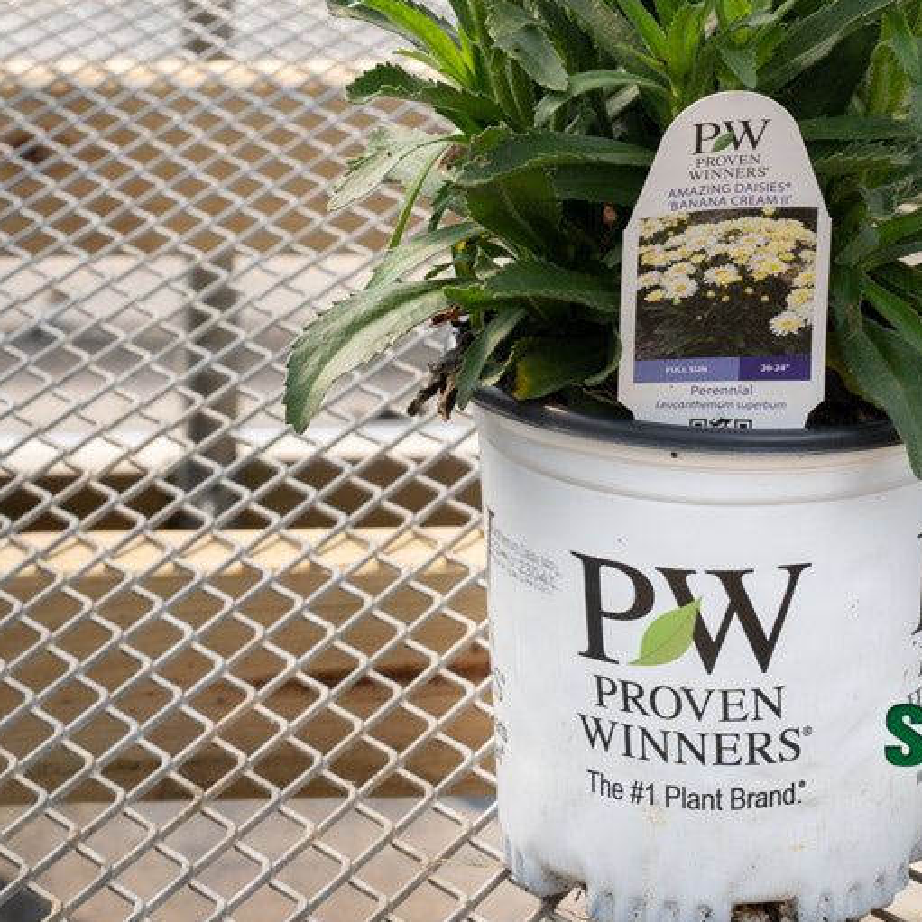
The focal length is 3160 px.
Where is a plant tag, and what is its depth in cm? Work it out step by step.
Pixel: (728, 273)
Opposite edges: (717, 428), (738, 89)
Span in the image = √((738 − 717)² + (428 − 89)²) = 340 px
True span ≈ 10.7 cm
Depth = focal length × true span / span in the image = 3160 × 10.7 / 340 = 99.4 cm
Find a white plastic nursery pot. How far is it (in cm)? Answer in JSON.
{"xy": [717, 657], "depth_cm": 101.3}
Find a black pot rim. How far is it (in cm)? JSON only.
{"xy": [747, 441], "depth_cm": 98.9}
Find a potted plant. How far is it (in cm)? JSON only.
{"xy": [746, 35], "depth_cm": 99.3}
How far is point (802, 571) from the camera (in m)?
1.01
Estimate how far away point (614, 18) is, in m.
1.00
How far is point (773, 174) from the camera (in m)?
0.99
